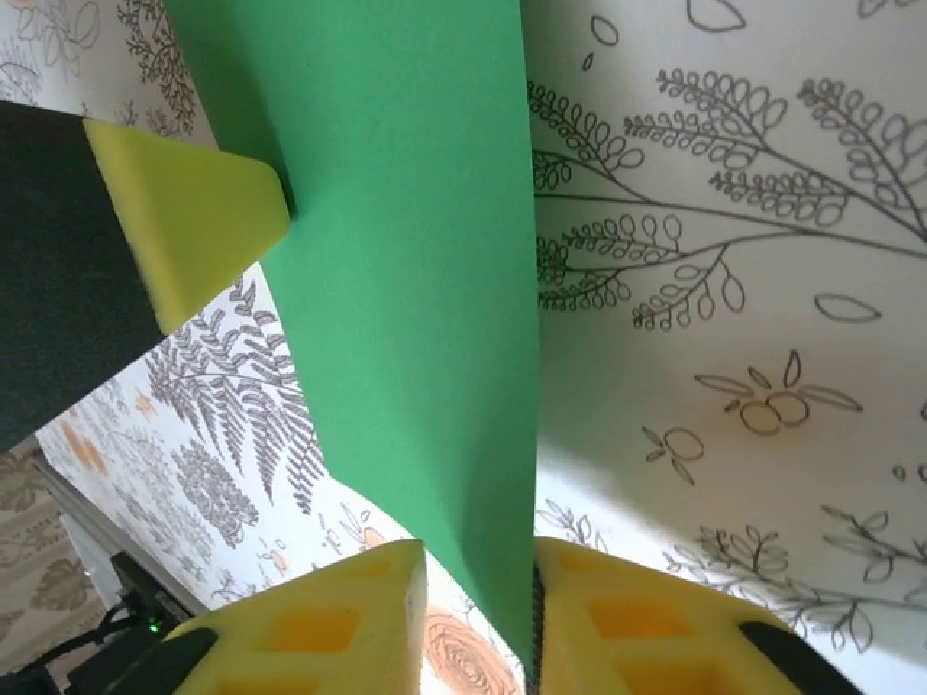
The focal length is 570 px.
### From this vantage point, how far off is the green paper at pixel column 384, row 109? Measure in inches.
Somewhere near 3.6 in.

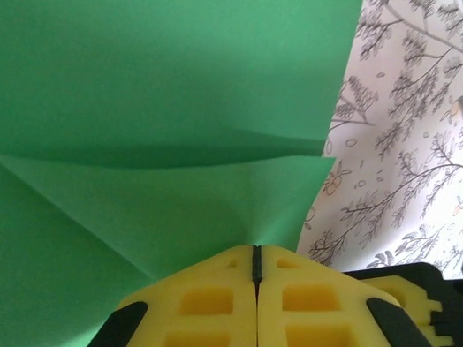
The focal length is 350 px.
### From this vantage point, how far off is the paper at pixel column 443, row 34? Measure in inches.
Somewhere near 5.8 in.

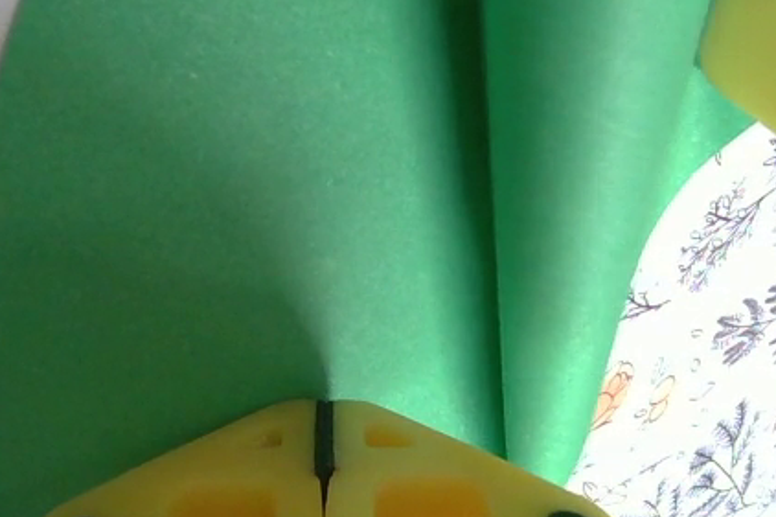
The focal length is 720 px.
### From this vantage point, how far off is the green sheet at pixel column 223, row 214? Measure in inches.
Somewhere near 2.8 in.

